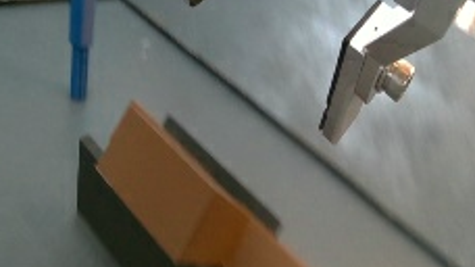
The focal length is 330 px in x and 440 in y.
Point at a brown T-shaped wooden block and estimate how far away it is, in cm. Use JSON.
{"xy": [184, 209], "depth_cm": 15.0}
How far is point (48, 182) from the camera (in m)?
0.244
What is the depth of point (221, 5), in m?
0.472
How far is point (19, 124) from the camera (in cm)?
27.5
